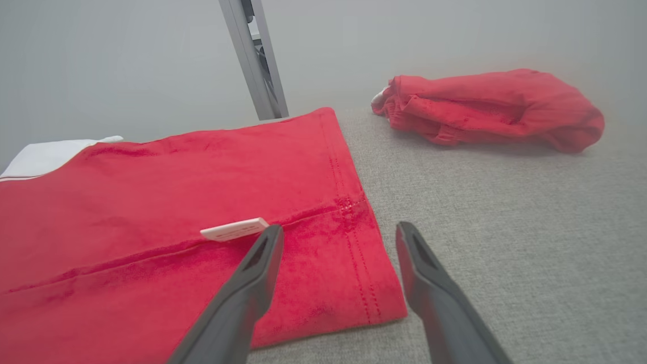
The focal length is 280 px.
Find the distance between point (327, 13) and the camera. Round it.
Answer: 54 cm.
Between point (206, 148) and point (102, 149), how far is it? Round it.
Answer: 11 cm.
What is the true 3D distance from point (513, 125) to point (491, 323)? Round it.
Answer: 15 cm.
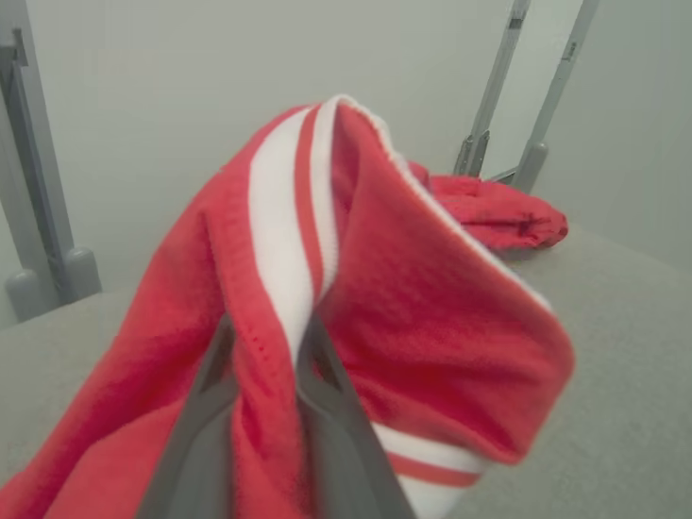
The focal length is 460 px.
Find the distance between point (569, 410) and the camera. Round it.
Answer: 29 cm.
Between point (140, 186) and point (617, 360), how far is it? Round it.
Answer: 55 cm.
What is the true 3D distance from point (476, 220) to point (238, 25)? Round it.
Answer: 41 cm.
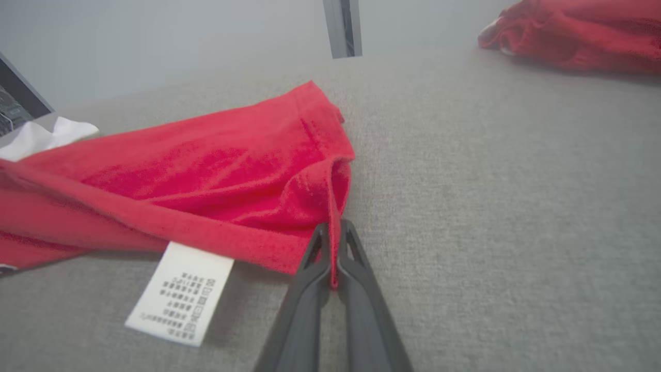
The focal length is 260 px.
Find the distance between point (217, 108) and the camera. Round it.
Answer: 25 cm.
Between the garment at (206, 175) and point (247, 308), how far is it? Round it.
Answer: 8 cm.
What is the true 3D distance from point (178, 181) to point (349, 47)? Round it.
Answer: 57 cm.
